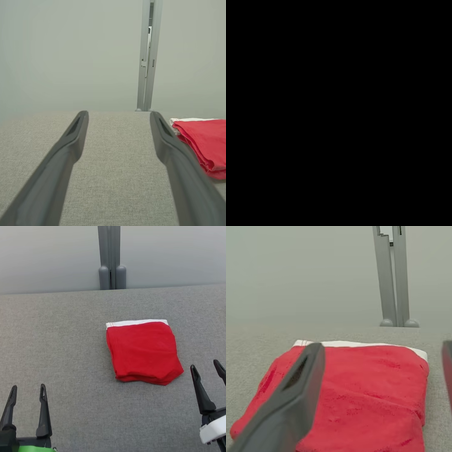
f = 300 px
<question>I'd like the distance from the camera to pixel (372,356). Answer in inches. Reply in plain English.</question>
<answer>Approximately 13 in.</answer>
<question>How far back from the lens is pixel (418,362)? Answer in inches. Reply in plain English.</question>
<answer>I'd estimate 12 in.</answer>
<question>More than 10 in between the camera and pixel (255,330)? (yes/no)</question>
<answer>yes</answer>
